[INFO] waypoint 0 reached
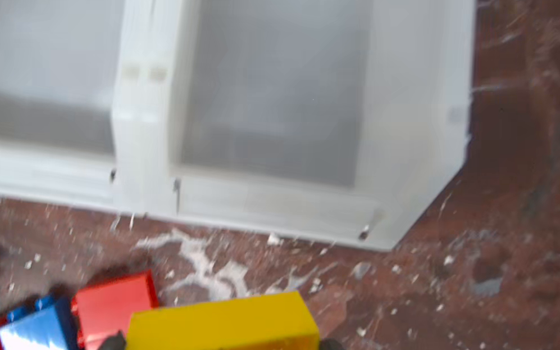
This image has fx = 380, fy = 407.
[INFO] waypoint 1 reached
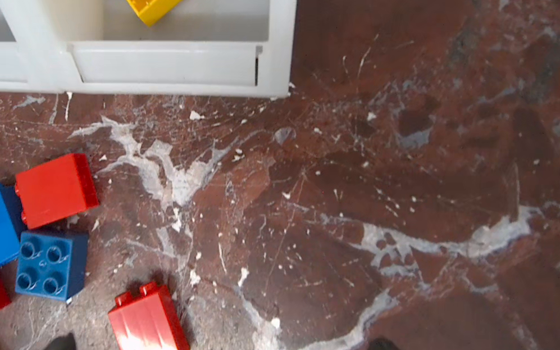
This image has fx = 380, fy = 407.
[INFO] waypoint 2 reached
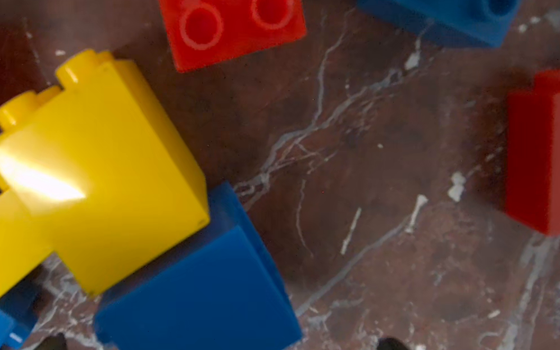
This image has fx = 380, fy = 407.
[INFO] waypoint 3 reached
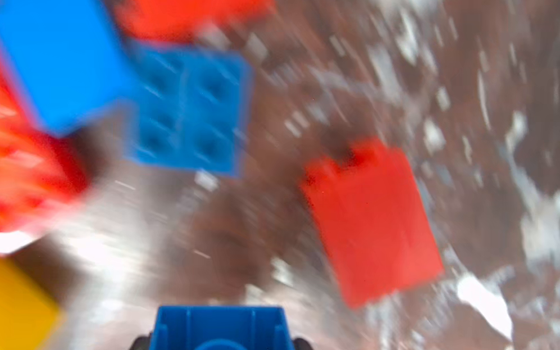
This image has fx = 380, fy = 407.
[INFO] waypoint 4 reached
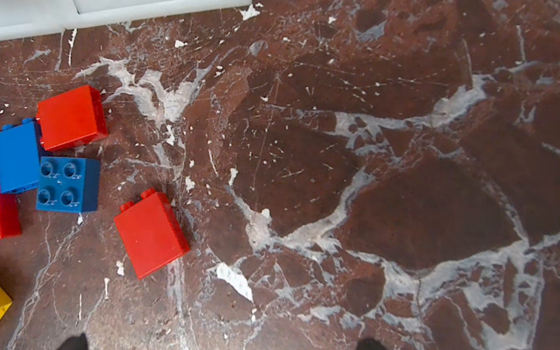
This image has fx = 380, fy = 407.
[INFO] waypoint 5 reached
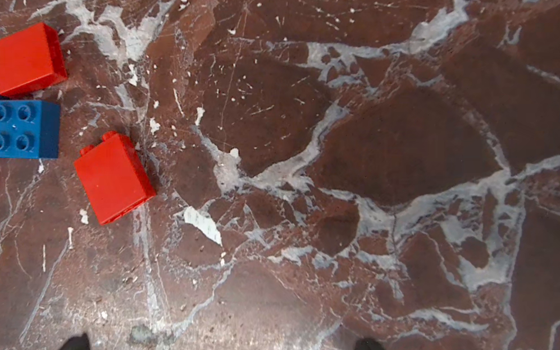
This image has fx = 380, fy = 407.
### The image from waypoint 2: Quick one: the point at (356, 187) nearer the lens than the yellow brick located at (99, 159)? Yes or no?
No

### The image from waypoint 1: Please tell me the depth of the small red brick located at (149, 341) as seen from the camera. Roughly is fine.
Roughly 20 centimeters

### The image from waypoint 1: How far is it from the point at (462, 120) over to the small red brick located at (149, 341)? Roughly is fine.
Roughly 20 centimeters

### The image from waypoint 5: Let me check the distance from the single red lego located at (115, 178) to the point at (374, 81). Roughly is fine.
Roughly 15 centimeters

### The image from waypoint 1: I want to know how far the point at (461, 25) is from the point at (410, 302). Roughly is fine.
Roughly 14 centimeters

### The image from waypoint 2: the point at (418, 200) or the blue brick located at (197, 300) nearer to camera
The blue brick located at (197, 300)

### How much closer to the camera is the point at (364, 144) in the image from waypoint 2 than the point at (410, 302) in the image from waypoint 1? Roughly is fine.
10 centimeters

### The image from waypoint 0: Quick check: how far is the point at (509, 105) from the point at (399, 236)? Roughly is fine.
Roughly 11 centimeters

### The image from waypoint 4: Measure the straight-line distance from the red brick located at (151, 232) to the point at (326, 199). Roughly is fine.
Roughly 11 centimeters

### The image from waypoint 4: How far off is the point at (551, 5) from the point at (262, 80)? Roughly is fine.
Roughly 17 centimeters

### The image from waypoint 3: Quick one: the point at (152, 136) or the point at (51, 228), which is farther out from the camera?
The point at (51, 228)

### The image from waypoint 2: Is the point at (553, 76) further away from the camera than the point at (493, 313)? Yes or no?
No

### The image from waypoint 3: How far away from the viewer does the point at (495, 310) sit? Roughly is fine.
Roughly 16 centimeters

